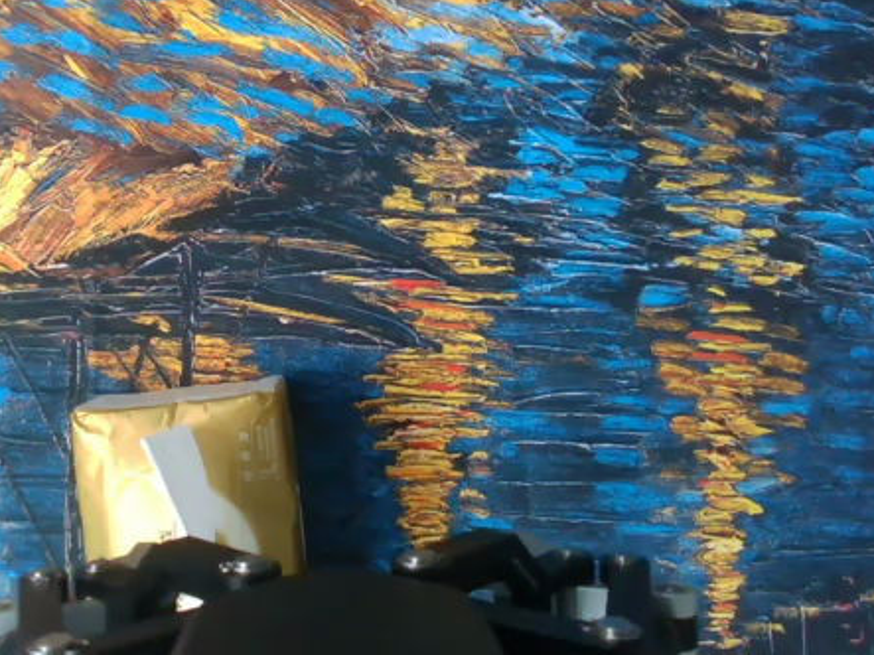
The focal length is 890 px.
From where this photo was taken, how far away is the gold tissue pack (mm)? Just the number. 361
